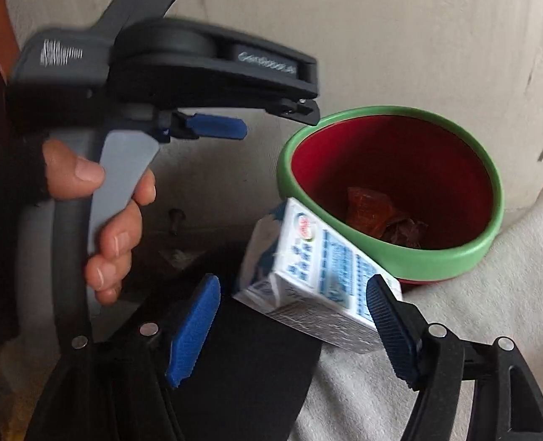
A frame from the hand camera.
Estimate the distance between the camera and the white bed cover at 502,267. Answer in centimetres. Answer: The depth at the white bed cover at 502,267 is 16.8 centimeters.
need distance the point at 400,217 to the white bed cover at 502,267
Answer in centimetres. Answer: Going straight from the point at 400,217 to the white bed cover at 502,267 covers 22.7 centimeters.
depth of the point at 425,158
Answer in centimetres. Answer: The camera is separated from the point at 425,158 by 31.1 centimeters.
